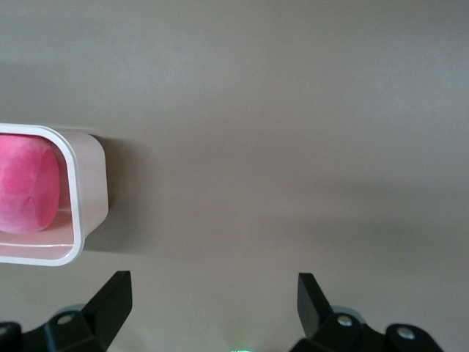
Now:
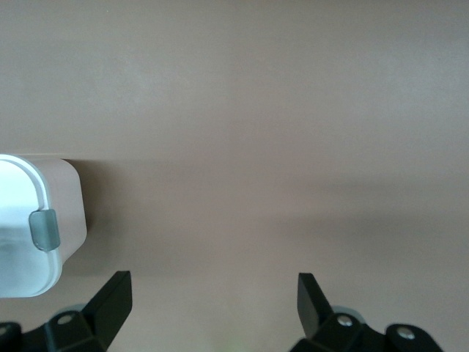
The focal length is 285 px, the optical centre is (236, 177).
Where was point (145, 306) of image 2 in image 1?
[160, 287]
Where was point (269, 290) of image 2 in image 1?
[286, 284]
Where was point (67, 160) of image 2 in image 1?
[94, 137]
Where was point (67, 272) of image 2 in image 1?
[88, 246]
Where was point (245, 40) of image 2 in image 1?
[285, 23]
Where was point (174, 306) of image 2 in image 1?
[189, 290]
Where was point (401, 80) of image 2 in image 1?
[450, 75]
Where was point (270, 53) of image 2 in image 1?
[311, 38]
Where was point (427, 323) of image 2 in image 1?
[448, 333]
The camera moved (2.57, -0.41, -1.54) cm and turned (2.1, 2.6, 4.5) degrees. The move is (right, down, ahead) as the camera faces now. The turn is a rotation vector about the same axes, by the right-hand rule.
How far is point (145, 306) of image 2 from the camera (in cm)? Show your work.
Same point in image 1: (160, 287)
Lens distortion: small
Corrected for the turn = (160, 287) rotated by (-2.1, -2.6, -4.5) degrees = (154, 307)
Parallax in x = 154 − 145 = 9 px, too small to triangulate
Depth by eye ≈ 63.8 cm
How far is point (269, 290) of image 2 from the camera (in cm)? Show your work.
Same point in image 1: (286, 284)
Lens distortion: small
Corrected for the turn = (286, 284) rotated by (-2.1, -2.6, -4.5) degrees = (282, 291)
Parallax in x = 282 − 269 = 13 px
Pixels from centre = 282 − 236 = 46 px
Depth = (focal length × move right − pixels from centre × move ahead) / parallax = (285 × 2.57 − 46 × (-1.54)) / 13 = (732.45 − (-70.84)) / 13 = 803.29 / 13 = 61.8 cm
